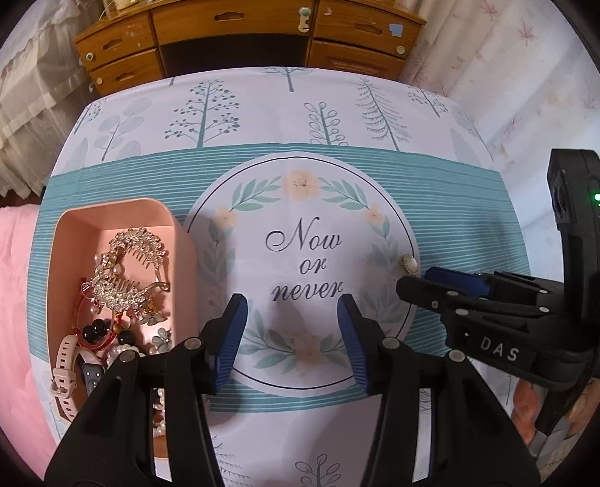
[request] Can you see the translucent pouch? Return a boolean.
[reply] False
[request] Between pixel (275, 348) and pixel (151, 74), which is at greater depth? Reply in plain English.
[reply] I'd go with pixel (151, 74).
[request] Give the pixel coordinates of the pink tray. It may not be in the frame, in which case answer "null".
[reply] (110, 213)
